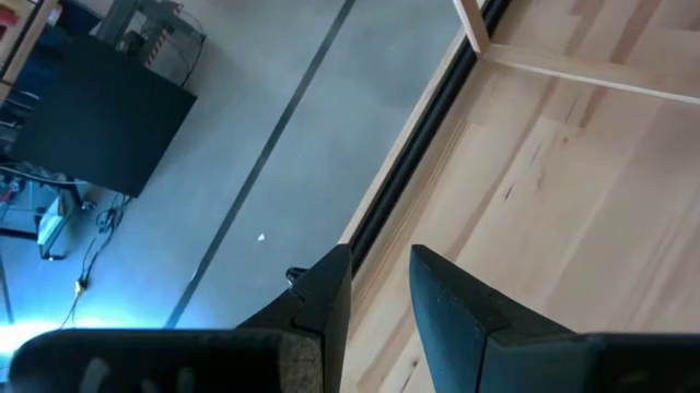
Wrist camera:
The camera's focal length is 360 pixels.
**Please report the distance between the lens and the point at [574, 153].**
around 33.6 centimetres

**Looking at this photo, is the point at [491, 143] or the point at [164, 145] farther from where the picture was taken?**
the point at [164, 145]

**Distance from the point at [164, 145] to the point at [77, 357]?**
around 285.8 centimetres

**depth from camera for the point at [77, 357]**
around 3.5 centimetres

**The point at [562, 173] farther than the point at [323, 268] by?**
around 25.0 centimetres

